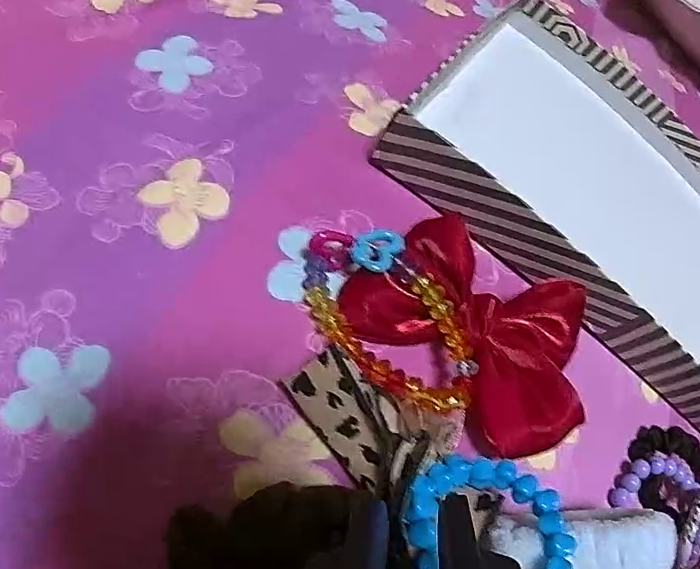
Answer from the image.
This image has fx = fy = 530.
est. distance the leopard-print hair clip at x=356, y=416 to point x=490, y=491: 5 centimeters
distance camera to the leopard-print hair clip at x=356, y=416: 17 centimeters
point x=291, y=215 depth (from camera): 22 centimeters
